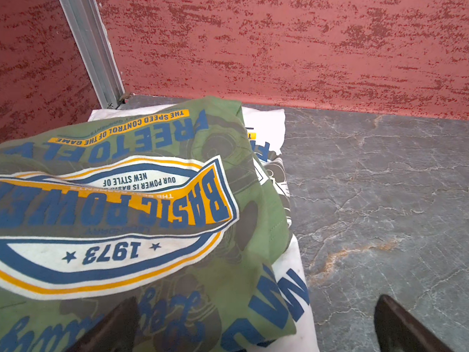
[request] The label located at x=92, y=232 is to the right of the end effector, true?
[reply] No.
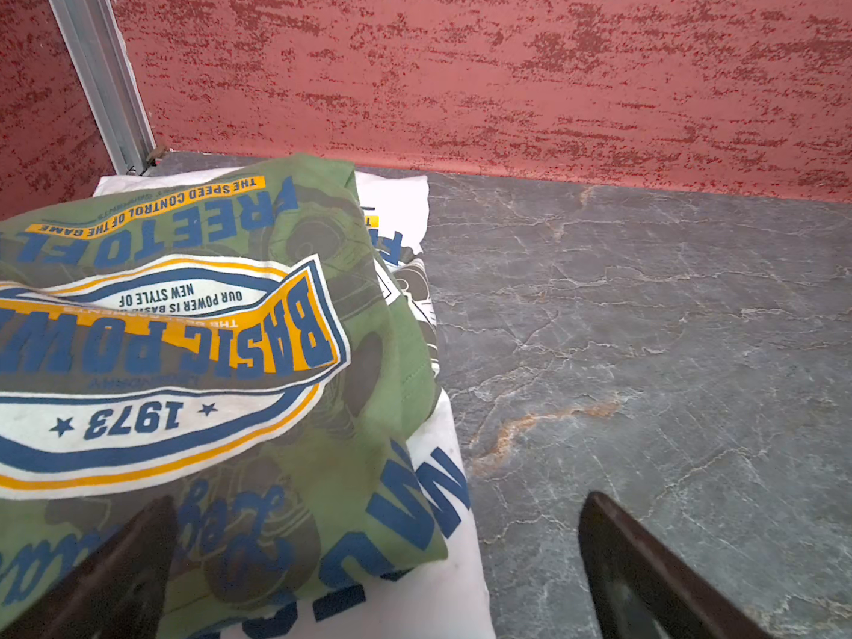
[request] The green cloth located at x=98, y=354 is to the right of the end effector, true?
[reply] No.
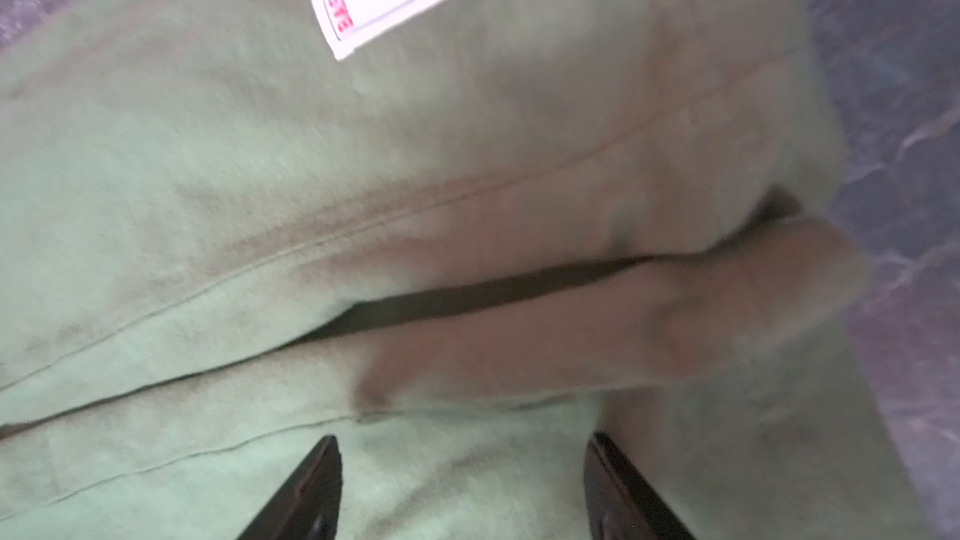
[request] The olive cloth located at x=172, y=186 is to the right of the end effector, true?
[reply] No.
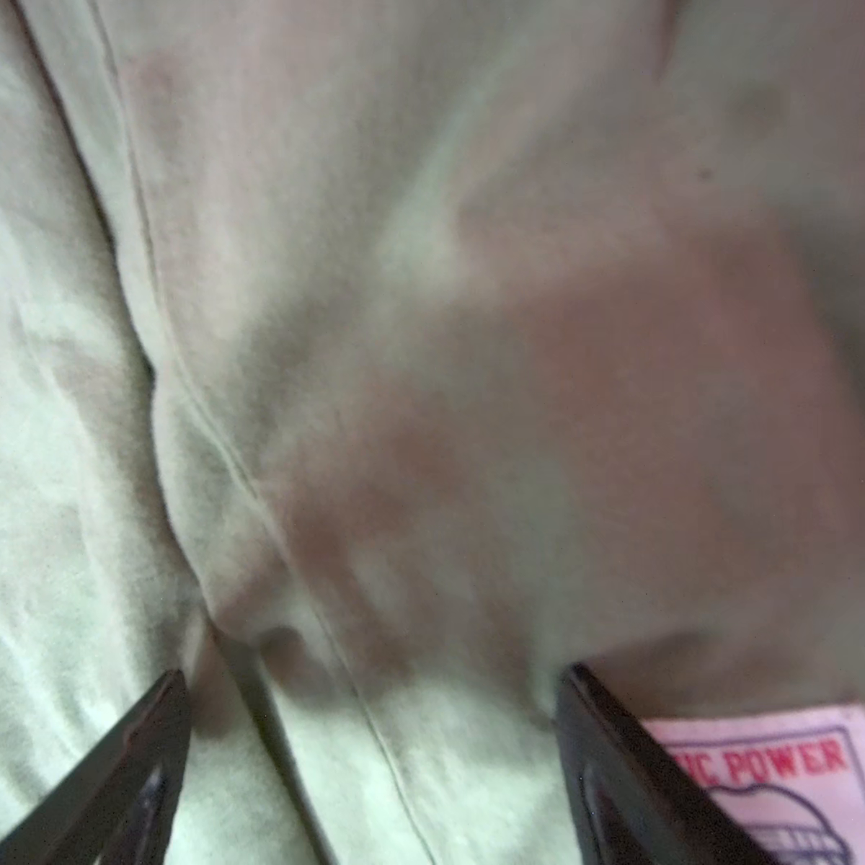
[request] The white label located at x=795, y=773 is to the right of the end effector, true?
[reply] Yes.
